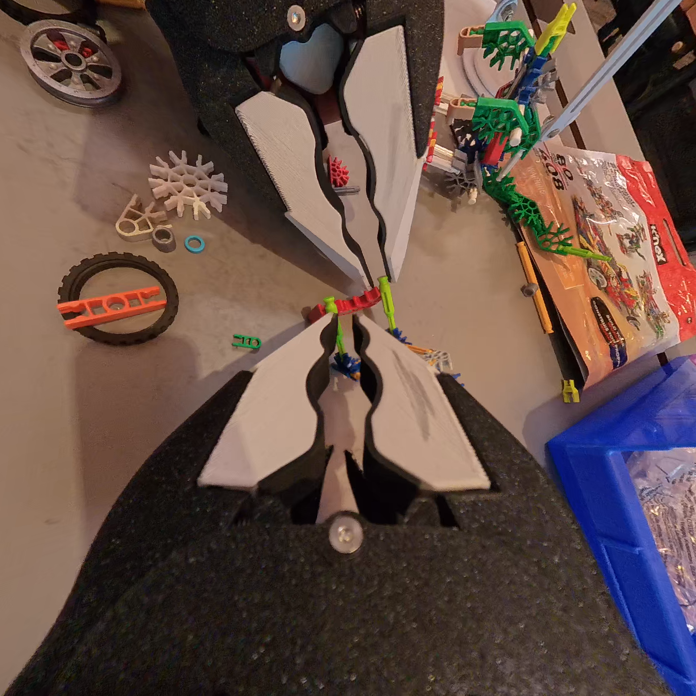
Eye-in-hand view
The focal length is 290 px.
At what distance from the camera does the printed parts bag at [621, 244] appear?
Options: 332 mm | 111 mm | 192 mm
332 mm
I need to know if point [327, 491] is closer than 360 mm to the camera.
Options: No | Yes
Yes
Distance of point [233, 442] from the lens?
Options: 72 mm | 11 mm | 39 mm | 21 mm
72 mm
What distance separates the orange connector at [109, 307] from the camera?
Options: 133 mm | 250 mm | 71 mm
133 mm
